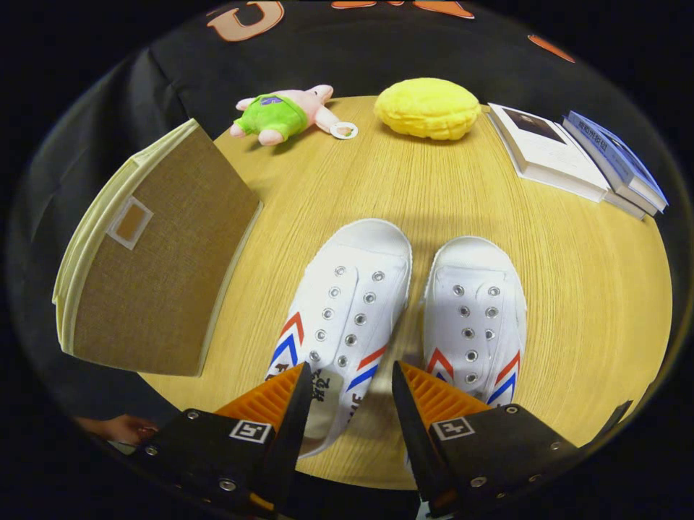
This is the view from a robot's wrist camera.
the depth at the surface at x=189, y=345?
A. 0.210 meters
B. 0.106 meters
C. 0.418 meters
A.
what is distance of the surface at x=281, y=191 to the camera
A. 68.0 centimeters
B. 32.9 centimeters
B.
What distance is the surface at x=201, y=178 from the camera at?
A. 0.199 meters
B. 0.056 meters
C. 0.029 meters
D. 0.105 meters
A.
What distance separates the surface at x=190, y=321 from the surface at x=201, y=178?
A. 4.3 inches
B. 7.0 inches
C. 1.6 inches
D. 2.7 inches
B.
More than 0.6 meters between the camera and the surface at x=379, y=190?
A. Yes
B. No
B.
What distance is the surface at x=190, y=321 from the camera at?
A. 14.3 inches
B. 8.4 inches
B.
